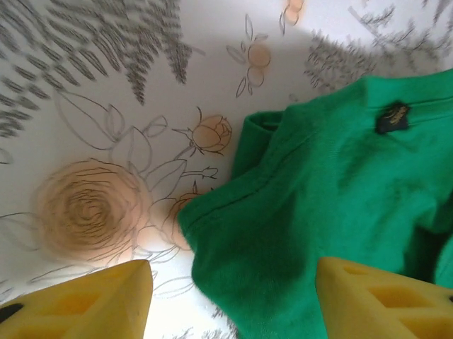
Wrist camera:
Left or right: where is the small dark label relative to the jaws? right
What's the forward offset of the small dark label from the fingertips along the tool axis? I need it in m. 0.068 metres
Robot, how far up or down in your own frame do you need to shift to line up with the small dark label? I need it in m. up: 0.035 metres
